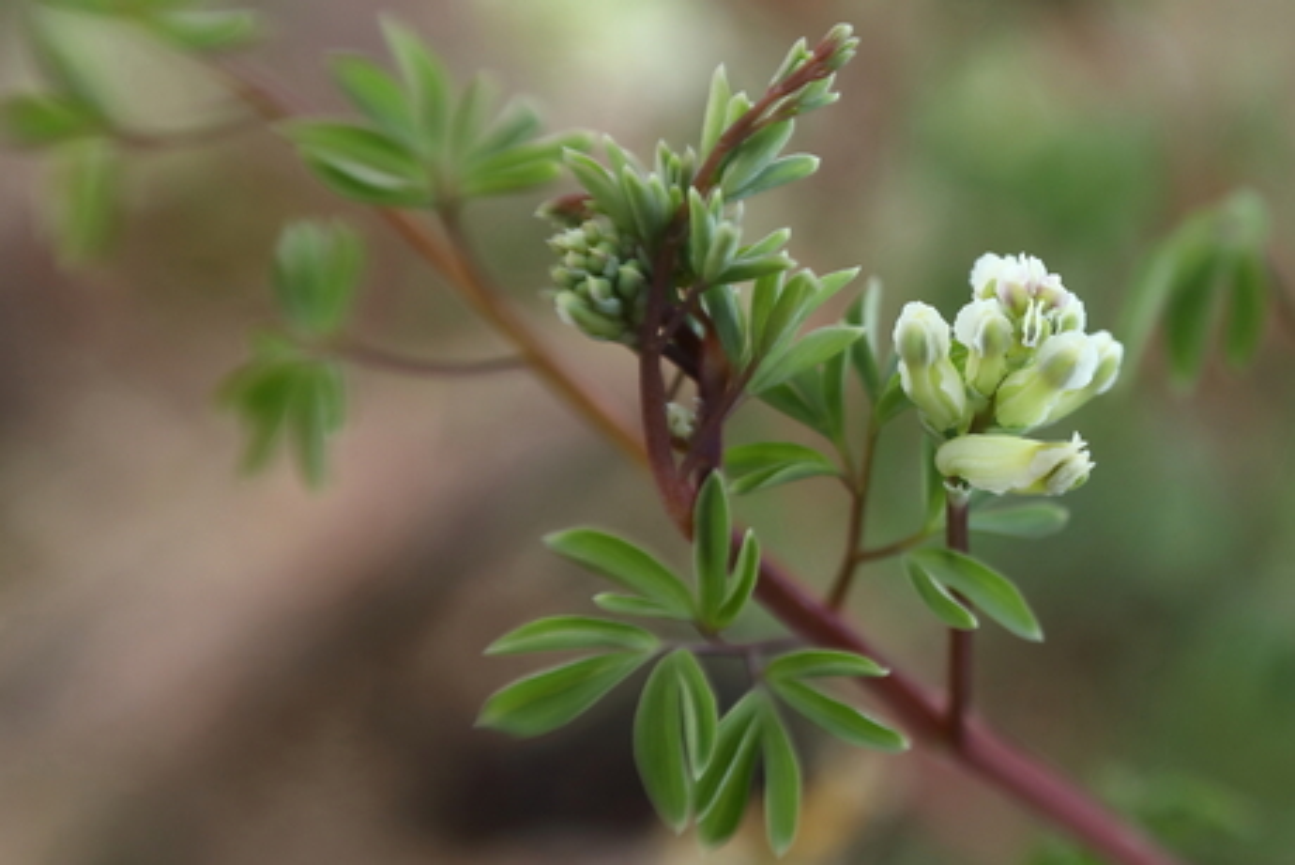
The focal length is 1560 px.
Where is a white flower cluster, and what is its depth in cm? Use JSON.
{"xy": [1006, 376], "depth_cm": 5.2}
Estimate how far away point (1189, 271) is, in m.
0.09
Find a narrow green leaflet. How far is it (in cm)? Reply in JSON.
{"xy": [575, 635], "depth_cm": 5.7}
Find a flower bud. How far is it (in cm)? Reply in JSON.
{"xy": [1014, 463], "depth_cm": 5.0}
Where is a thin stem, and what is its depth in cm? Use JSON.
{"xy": [958, 635], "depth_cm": 6.3}
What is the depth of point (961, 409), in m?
0.05
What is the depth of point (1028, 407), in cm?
5.1
